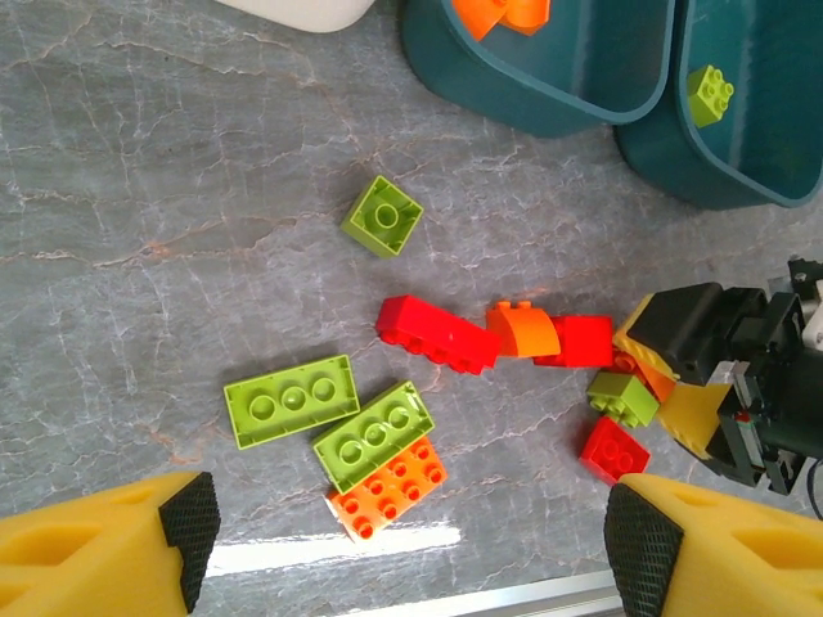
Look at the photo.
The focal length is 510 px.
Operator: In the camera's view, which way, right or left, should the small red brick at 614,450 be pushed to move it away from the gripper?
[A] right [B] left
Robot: A
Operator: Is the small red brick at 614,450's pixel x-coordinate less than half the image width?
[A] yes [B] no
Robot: B
